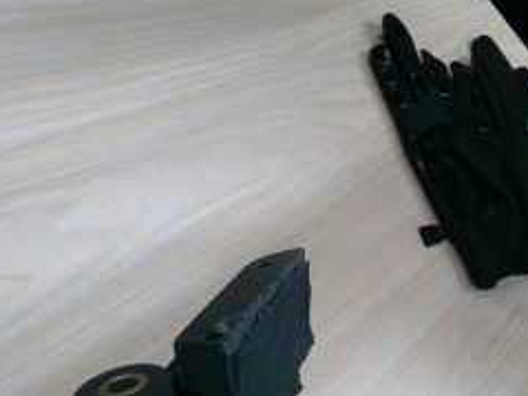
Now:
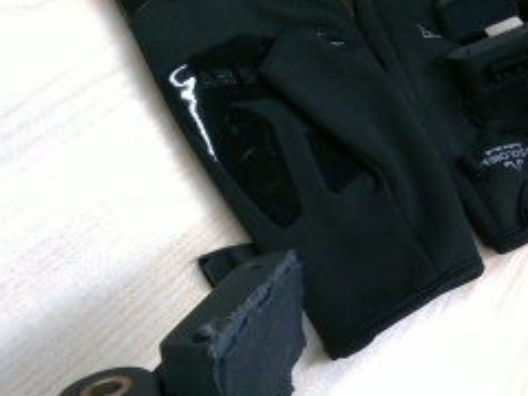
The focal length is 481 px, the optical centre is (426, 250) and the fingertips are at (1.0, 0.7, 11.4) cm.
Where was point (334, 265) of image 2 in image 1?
[482, 241]
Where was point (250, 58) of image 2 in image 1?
[444, 135]
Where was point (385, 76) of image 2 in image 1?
[507, 149]
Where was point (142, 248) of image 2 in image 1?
[395, 219]
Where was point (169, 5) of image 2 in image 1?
[411, 107]
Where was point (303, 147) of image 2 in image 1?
[467, 183]
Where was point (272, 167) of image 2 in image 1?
[453, 190]
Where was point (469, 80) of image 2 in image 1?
out of view
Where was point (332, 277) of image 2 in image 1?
[481, 247]
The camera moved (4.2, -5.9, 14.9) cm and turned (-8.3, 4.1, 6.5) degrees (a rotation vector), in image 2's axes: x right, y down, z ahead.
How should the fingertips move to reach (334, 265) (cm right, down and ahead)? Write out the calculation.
In image 1: (482, 241)
Lens distortion: small
With the camera's turn undone = (482, 241) rotated by (8.3, -4.1, -6.5) degrees = (443, 167)
Shift in x = 443 - 334 = 109 px
Pixels from centre = 443 - 426 = 17 px
Depth = (focal length * move right - pixels from centre * move ahead) / shift = (481 * 4.2 - 17 * 14.9) / 109 = (2020.2 - 253.3) / 109 = 1766.9 / 109 = 16.2 cm
Right of the camera = (x - centre x) * depth / focal length = (334 - 426) * 16.2 / 481 = -3.1 cm
Down from the camera = (y - centre y) * depth / focal length = (265 - 250) * 16.2 / 481 = 0.5 cm
Offset = (right, down, depth) - fingertips = (-3.1, 0.5, 16.2) - (1.0, 0.7, 11.4) = (-4.1, -0.2, 4.8) cm
Would the fingertips close on that exact spot? no
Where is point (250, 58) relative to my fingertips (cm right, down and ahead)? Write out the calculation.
In image 1: (444, 135)
Lens distortion: small
With the camera's turn undone = (444, 135) rotated by (8.3, -4.1, -6.5) degrees = (392, 59)
Shift in x = 392 - 250 = 142 px
Pixels from centre = 392 - 426 = -34 px
Depth = (focal length * move right - pixels from centre * move ahead) / shift = (481 * 4.2 - (-34) * 14.9) / 142 = (2020.2 - (-506.6)) / 142 = 2526.8 / 142 = 17.8 cm
Right of the camera = (x - centre x) * depth / focal length = (250 - 426) * 17.8 / 481 = -6.5 cm
Down from the camera = (y - centre y) * depth / focal length = (58 - 250) * 17.8 / 481 = -7.1 cm
Offset = (right, down, depth) - fingertips = (-6.5, -7.1, 17.8) - (1.0, 0.7, 11.4) = (-7.5, -7.8, 6.4) cm
Would the fingertips close on that exact spot? no
